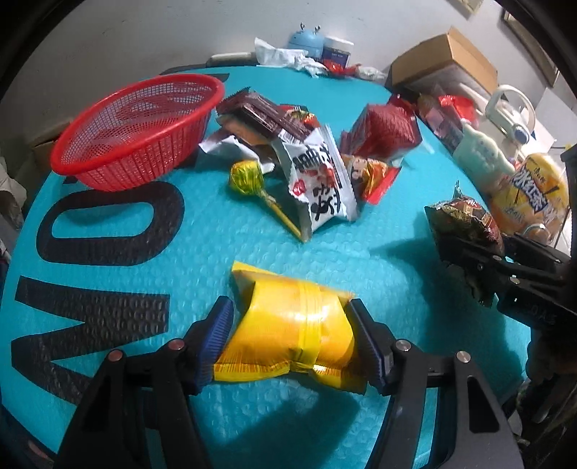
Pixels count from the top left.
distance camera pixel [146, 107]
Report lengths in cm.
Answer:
19.9
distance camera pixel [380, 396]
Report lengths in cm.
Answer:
10.4
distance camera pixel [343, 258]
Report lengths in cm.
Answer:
15.2
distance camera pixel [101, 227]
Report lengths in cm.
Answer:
13.3
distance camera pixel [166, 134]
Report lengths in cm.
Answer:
11.3
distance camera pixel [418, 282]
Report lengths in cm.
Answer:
15.0
